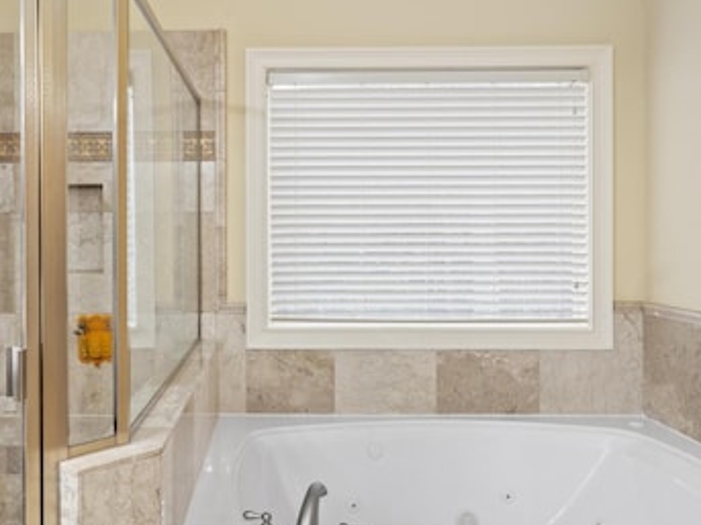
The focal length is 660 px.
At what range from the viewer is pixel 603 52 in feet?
8.52

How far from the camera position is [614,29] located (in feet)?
8.60

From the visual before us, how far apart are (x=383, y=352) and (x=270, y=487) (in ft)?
2.19

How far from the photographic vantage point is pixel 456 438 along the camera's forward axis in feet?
8.17

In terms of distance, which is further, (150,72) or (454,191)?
(454,191)

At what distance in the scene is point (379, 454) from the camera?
242 cm

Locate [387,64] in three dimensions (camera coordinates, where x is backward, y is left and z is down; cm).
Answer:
(-251, -13, -75)

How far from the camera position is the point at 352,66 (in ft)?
8.18

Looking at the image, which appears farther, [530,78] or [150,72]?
[530,78]

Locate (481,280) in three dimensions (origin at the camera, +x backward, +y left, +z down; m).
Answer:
(-2.63, -0.49, 0.07)

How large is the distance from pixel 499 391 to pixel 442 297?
42 cm

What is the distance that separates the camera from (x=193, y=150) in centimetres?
235

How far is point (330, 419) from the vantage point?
99.4 inches

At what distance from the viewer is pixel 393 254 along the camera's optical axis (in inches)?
102

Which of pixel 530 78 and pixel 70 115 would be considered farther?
pixel 530 78

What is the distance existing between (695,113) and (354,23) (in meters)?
1.21

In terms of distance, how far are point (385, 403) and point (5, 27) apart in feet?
6.14

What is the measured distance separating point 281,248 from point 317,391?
1.87 feet

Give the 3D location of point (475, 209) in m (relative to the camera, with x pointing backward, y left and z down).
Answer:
(-2.62, -0.47, -0.21)

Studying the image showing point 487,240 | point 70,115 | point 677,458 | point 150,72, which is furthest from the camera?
point 487,240

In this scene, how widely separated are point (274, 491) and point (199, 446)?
0.39 m

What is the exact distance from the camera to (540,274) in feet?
8.70

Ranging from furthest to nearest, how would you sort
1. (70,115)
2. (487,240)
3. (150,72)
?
(487,240) > (150,72) > (70,115)
